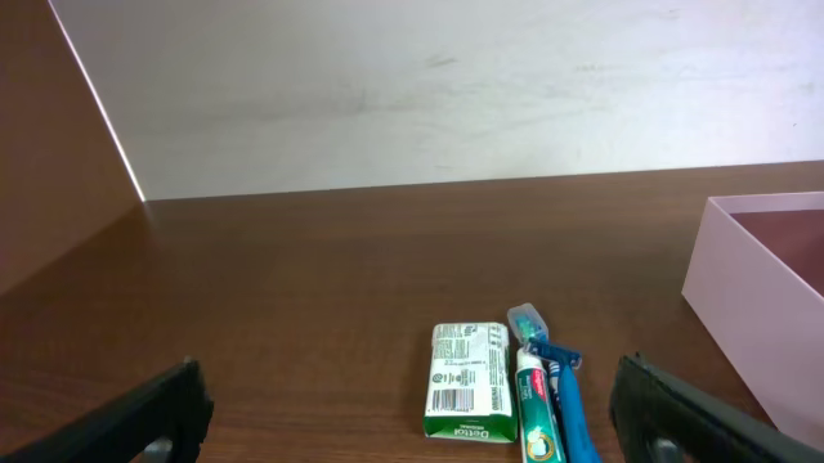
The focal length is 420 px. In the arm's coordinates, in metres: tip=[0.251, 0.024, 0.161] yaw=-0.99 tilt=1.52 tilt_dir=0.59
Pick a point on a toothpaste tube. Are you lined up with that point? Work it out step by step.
Toothpaste tube: pixel (533, 417)
Spot straight below the gripper: below the picture
Offset right in the picture ≈ 0.059 m
Offset up in the picture ≈ 0.100 m
Picture right, in the arm's axes = (cos(yaw), sin(yaw)) = (cos(-0.99), sin(-0.99)) = (0.549, -0.836)
Picture up, in the arm's axes = (-sin(yaw), cos(yaw)) = (0.836, 0.549)
Move = offset right * picture right + offset up * picture up = 0.059 * (0.549, -0.836) + 0.100 * (0.836, 0.549) = (0.116, 0.006) m
Target = tip + move = (0.251, 0.024) + (0.116, 0.006) = (0.367, 0.030) m
Distance to move = sqrt(0.116^2 + 0.006^2) = 0.116 m
Lined up (within 0.02 m)? 0.116 >= 0.02, so no
